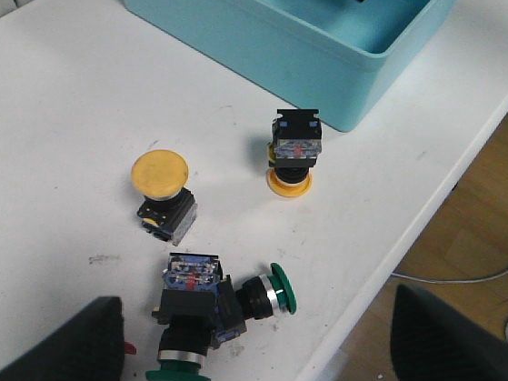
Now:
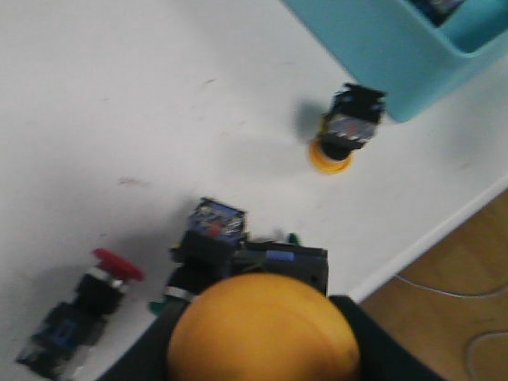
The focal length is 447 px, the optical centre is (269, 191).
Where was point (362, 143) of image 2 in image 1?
[314, 160]
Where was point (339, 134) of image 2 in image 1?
[288, 157]
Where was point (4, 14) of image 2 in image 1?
out of view
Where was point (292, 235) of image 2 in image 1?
[274, 266]
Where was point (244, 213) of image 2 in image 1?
[216, 256]
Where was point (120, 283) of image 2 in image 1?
hidden
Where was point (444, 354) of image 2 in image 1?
hidden
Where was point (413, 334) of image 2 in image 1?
hidden
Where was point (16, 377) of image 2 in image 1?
out of view
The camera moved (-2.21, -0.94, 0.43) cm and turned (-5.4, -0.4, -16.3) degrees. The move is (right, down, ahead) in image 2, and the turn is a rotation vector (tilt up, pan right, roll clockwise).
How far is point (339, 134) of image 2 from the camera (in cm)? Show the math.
Same point in image 1: (288, 157)
Lens distortion: small
Without the rotation = (288, 157) rotated by (5.4, 0.4, 16.3) degrees = (306, 122)
Parallax in x = 306 - 339 = -33 px
Pixels from centre = 306 - 269 = 37 px
Depth = (focal length * move right - pixels from centre * move ahead) / parallax = (447 * (-2.21) - 37 * 0.43) / (-33) = (-987.87 - 15.91) / (-33) = -1003.78 / (-33) = 30.4 cm
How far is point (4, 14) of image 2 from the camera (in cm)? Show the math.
Same point in image 1: out of view, so can't triangulate
Depth ~ 34.1 cm
